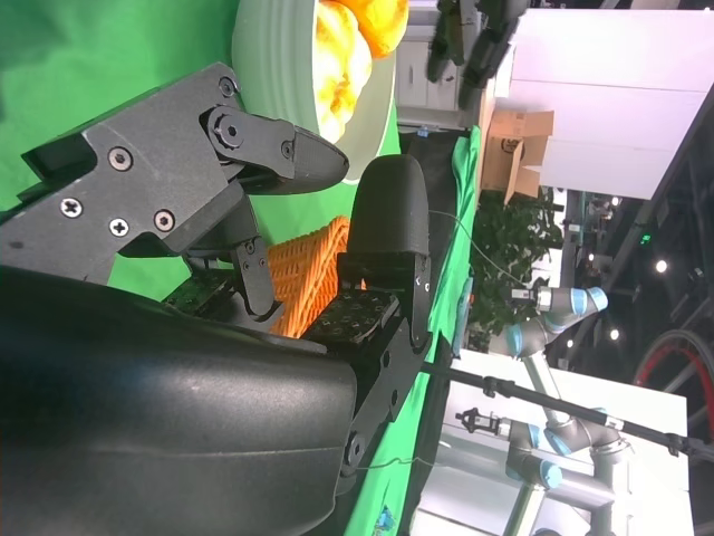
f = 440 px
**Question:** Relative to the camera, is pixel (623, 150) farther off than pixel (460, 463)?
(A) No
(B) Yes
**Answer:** (B) Yes

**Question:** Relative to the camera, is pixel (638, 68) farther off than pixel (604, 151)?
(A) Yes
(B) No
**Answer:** (B) No

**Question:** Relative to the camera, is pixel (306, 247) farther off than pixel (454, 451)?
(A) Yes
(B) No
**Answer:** (B) No

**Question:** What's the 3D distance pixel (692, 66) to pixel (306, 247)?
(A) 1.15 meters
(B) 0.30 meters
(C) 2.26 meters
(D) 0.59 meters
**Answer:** (C) 2.26 meters

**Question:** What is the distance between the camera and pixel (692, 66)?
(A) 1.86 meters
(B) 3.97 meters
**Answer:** (A) 1.86 meters

